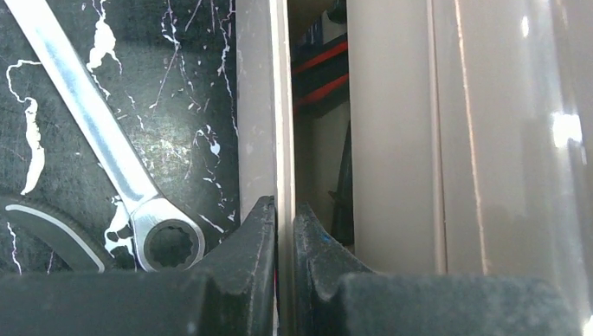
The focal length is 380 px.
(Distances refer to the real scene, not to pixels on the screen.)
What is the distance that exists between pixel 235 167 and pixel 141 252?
2.80 inches

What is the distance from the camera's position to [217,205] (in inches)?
8.76

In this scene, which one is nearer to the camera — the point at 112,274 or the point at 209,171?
the point at 112,274

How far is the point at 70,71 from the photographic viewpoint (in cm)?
19.2

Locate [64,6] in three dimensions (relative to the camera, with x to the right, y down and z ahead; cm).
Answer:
(-12.6, -8.7, 19.7)

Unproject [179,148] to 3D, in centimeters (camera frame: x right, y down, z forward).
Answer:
(-6.8, -1.1, 21.6)

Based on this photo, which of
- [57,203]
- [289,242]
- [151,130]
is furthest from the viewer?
[151,130]

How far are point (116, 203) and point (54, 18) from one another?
0.102 m

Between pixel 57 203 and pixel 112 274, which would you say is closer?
pixel 112 274

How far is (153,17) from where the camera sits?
216 millimetres

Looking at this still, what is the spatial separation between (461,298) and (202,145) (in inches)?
7.99

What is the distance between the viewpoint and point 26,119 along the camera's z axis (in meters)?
0.186

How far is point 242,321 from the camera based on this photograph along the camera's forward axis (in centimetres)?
6.0

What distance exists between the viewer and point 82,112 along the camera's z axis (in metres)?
0.193

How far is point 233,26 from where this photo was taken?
0.235 meters

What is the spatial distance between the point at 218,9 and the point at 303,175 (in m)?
0.117

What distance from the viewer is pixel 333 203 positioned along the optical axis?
239 mm

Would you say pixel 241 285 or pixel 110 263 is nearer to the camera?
pixel 241 285

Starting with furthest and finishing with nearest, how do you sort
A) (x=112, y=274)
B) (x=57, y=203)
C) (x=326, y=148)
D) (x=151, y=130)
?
(x=326, y=148) > (x=151, y=130) > (x=57, y=203) > (x=112, y=274)

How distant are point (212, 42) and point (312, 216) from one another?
0.155m

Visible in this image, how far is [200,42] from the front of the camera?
0.741 feet

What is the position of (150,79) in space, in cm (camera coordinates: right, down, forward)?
(-8.4, -5.1, 21.2)
